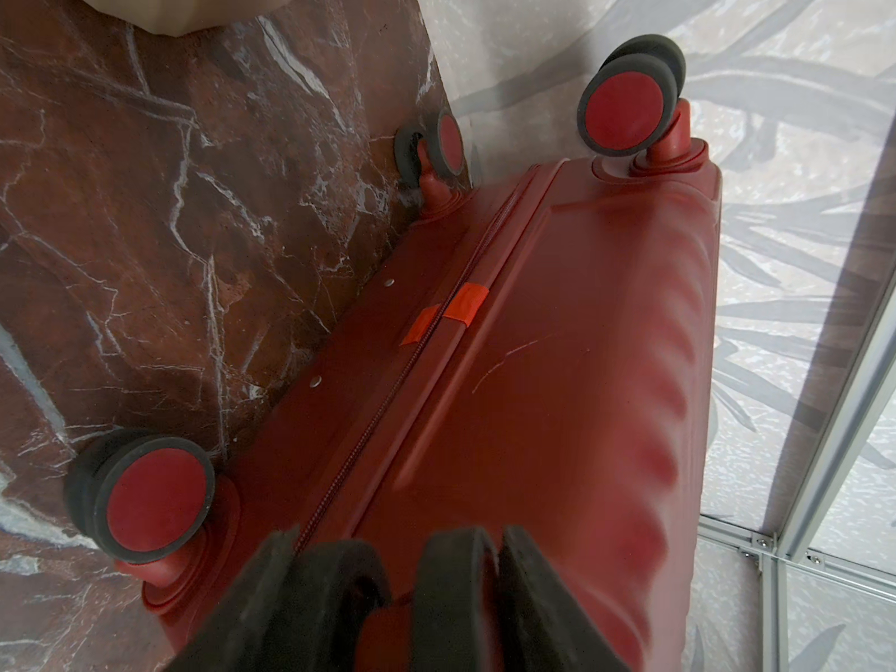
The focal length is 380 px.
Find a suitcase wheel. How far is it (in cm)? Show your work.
Pixel: (139, 488)
Edges: (69, 469), (204, 518)
Apparent size = √((204 − 69)² + (518 − 469)²) = 144 px
Physical size ≈ 7.1 cm
Distance from the camera = focal length × physical size ÷ apparent size = 380 × 7.1 ÷ 144 = 18.7 cm
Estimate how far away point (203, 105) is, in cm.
23.0
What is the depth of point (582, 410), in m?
0.163
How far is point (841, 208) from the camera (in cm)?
34.1
